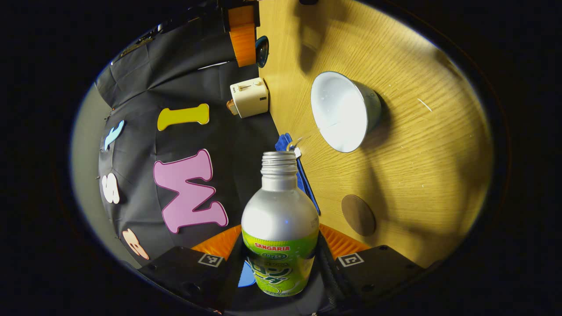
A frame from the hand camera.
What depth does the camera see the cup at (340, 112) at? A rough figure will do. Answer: ~5 inches
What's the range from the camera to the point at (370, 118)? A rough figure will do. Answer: ~4 inches
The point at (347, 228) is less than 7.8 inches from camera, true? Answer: no
